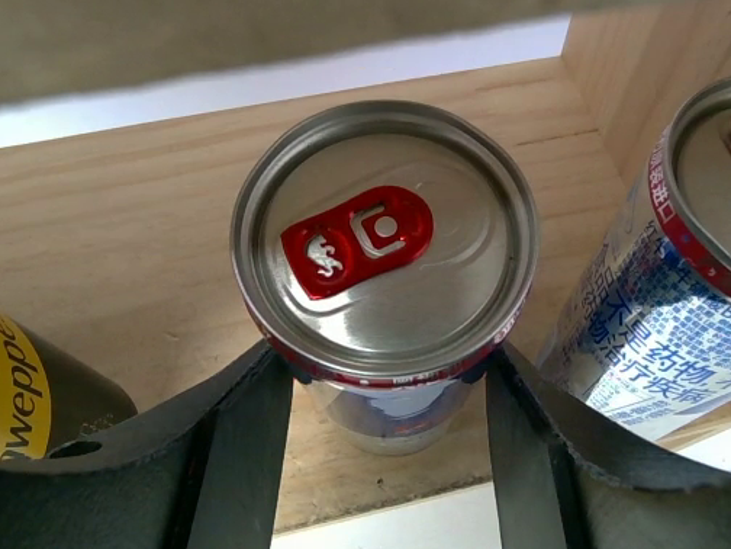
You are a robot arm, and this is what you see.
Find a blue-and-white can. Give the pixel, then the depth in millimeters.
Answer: (679, 323), 112 millimetres
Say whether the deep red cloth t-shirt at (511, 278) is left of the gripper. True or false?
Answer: The camera can't see the deep red cloth t-shirt from here.
